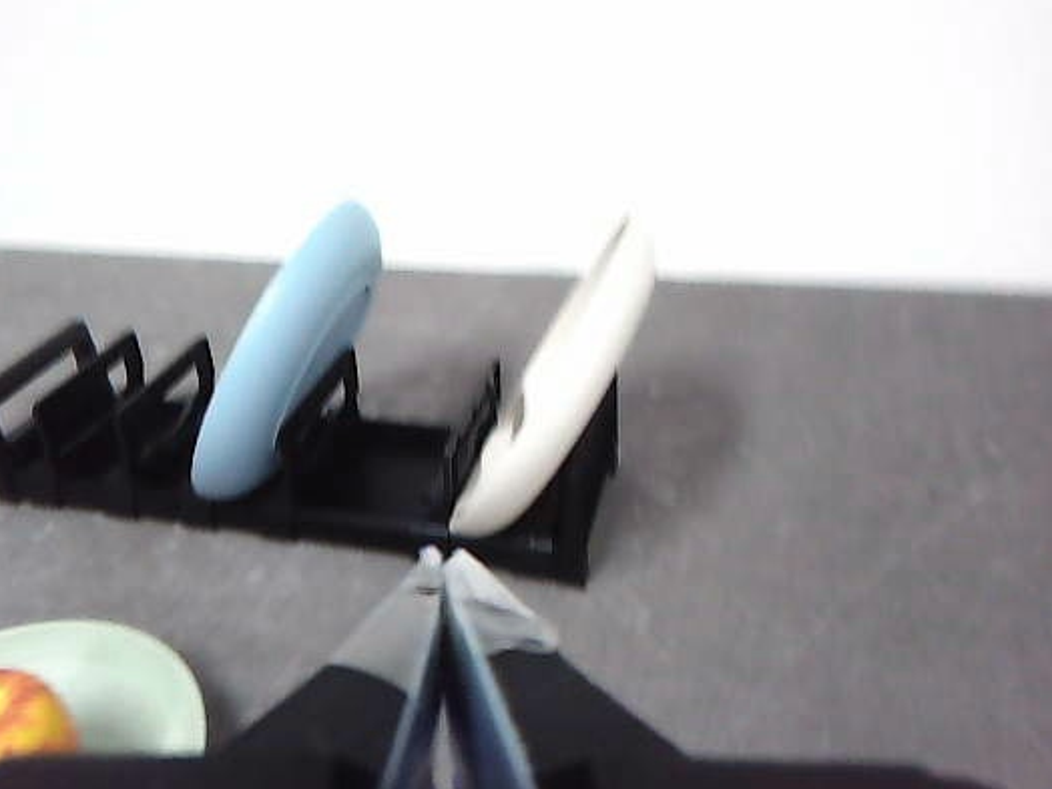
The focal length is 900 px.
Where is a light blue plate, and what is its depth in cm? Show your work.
Pixel: (306, 318)
Opposite edges: (199, 494), (369, 217)
Apparent size = sqrt((369 - 199)**2 + (494 - 217)**2) = 325 px
Physical size ~ 18.2 cm
Depth = focal length * physical size / apparent size = 900 * 18.2 / 325 = 50.4 cm
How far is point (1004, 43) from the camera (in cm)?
65.3
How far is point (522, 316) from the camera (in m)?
0.78
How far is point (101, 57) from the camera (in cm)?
86.5
